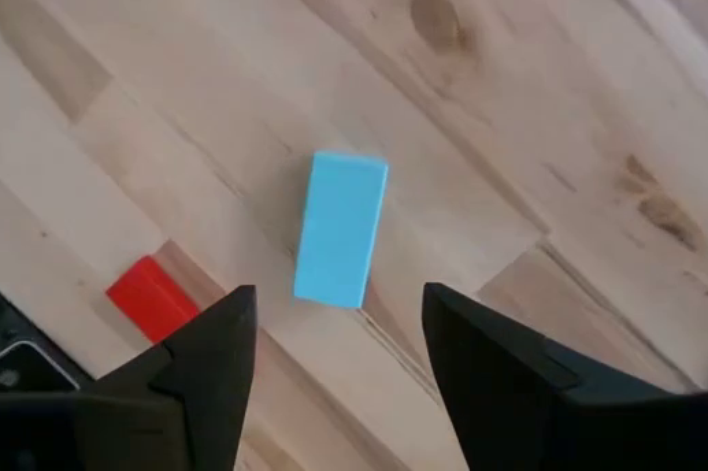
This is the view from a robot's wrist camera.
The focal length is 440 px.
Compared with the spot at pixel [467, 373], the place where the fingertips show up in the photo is higher.
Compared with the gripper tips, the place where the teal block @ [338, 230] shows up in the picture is higher.
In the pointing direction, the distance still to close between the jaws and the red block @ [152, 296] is 4 inches.
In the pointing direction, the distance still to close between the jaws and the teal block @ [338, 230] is 3 inches.
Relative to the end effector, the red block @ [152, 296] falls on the left.
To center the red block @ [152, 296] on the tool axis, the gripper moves 3 inches to the left and 2 inches down.
